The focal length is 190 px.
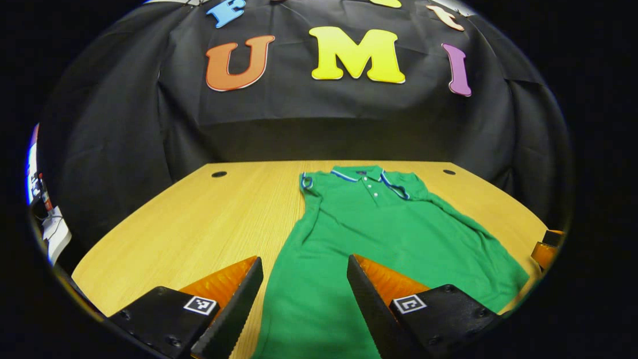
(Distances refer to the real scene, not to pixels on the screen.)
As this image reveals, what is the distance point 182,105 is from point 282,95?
42.9 cm

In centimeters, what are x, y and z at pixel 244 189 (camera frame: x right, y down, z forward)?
(-18.7, 2.9, 43.7)

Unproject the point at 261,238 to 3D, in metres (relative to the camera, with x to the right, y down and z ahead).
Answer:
(-0.089, 0.104, 0.265)

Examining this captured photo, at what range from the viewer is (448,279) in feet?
0.528

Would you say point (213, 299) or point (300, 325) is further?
point (300, 325)

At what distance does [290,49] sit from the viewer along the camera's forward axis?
512mm

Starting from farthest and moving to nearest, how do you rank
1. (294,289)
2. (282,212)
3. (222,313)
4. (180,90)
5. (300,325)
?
1. (180,90)
2. (282,212)
3. (294,289)
4. (300,325)
5. (222,313)

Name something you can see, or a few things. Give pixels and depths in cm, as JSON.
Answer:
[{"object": "green shirt", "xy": [390, 233], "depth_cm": 26.7}, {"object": "light wooden table", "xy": [194, 222], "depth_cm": 28.8}]

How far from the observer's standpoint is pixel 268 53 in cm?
51.7

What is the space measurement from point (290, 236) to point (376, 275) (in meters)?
0.182

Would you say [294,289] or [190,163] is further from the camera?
[190,163]

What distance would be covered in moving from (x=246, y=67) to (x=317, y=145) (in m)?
0.448

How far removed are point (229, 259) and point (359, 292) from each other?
193mm

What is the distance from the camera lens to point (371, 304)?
0.260 feet

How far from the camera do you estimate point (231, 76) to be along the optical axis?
54.0 cm

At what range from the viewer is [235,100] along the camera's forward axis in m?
0.573

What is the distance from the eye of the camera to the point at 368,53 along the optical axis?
499 mm

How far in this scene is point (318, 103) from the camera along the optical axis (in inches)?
22.86
